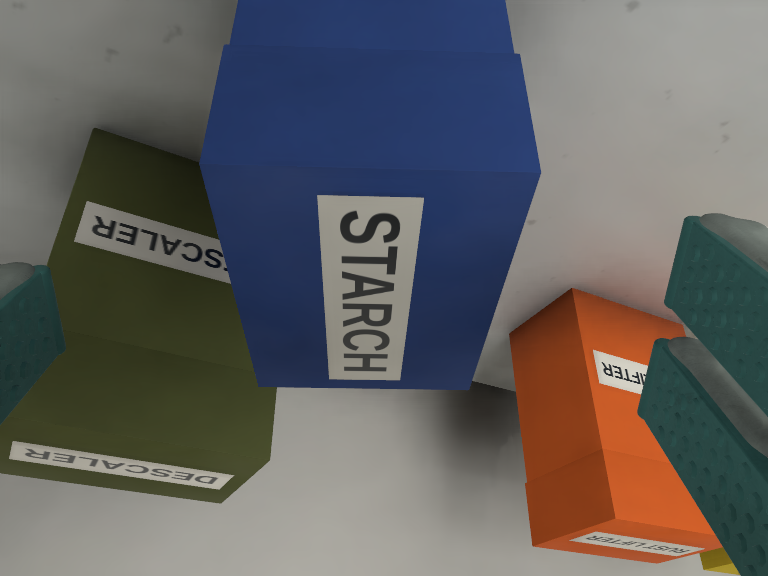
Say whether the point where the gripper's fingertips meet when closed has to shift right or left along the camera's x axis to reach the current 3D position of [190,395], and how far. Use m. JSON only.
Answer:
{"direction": "left", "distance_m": 0.066}

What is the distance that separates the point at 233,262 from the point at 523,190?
2.45 inches

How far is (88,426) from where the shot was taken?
0.223 meters

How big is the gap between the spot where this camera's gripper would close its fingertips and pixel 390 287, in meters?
0.023

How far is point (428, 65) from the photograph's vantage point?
13.7 cm

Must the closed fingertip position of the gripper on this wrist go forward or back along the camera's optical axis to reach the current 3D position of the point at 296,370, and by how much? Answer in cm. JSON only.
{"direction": "forward", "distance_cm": 5.6}

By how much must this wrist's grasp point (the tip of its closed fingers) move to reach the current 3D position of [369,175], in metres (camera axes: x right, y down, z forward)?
(0.002, -0.026, -0.008)

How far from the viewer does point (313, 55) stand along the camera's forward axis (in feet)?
0.451

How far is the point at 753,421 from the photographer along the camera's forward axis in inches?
4.32

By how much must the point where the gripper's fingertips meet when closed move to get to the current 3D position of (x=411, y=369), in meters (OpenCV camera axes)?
(0.012, 0.017, 0.056)

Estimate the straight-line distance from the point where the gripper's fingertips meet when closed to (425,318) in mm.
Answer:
36

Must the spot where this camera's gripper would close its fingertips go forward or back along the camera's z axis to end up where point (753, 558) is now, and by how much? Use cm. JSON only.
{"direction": "back", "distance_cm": 3.0}

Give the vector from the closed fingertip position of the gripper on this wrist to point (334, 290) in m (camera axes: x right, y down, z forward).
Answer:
(-0.007, -0.005, 0.022)

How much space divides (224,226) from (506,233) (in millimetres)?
56

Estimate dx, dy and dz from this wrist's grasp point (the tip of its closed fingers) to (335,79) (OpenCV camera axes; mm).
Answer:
(-5, -47, 3)

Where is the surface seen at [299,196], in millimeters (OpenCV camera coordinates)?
(-16, -17, 127)

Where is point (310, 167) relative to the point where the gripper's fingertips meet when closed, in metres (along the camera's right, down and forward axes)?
(-0.009, -0.027, -0.010)

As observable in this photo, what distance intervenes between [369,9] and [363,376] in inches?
3.74

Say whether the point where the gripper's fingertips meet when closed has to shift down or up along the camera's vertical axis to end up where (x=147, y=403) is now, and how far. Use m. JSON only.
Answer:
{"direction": "down", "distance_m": 0.035}

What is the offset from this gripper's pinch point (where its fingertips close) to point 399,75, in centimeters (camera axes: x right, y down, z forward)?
(0.7, -4.8, 0.5)
